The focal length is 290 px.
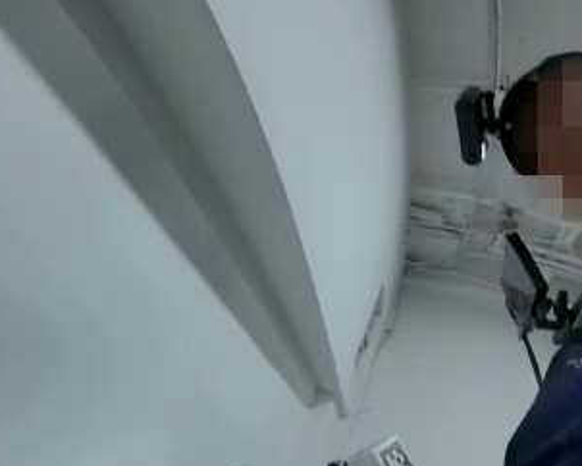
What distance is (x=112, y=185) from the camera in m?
0.419

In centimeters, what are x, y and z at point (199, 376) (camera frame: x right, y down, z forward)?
(-22.3, 34.9, 63.1)

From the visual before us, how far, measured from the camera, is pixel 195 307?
1.988 feet

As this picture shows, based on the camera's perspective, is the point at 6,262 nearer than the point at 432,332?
Yes

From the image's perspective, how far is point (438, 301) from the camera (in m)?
2.596

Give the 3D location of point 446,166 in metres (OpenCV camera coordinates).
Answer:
(1.072, -0.502, 2.071)

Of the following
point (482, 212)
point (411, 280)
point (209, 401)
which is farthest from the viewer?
point (411, 280)

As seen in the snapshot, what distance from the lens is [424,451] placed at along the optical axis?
173.0 centimetres

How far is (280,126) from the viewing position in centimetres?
51.5

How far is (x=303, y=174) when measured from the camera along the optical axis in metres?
0.615

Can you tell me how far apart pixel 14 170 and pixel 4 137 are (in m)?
0.044

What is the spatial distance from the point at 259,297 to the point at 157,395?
42.2 cm

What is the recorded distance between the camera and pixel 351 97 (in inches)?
32.90

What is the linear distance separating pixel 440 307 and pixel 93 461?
2.821m

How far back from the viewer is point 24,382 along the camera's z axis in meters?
0.265

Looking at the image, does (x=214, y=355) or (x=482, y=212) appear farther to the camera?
(x=482, y=212)

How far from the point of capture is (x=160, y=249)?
0.512 meters

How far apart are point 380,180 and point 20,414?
1.373m

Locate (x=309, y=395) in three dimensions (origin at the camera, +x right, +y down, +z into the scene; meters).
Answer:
(0.138, 0.927, 1.517)

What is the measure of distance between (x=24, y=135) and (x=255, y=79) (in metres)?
0.325

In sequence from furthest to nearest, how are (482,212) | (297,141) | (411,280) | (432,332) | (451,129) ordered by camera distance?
(411,280)
(432,332)
(482,212)
(451,129)
(297,141)

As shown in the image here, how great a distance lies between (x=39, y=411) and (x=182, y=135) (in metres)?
0.541
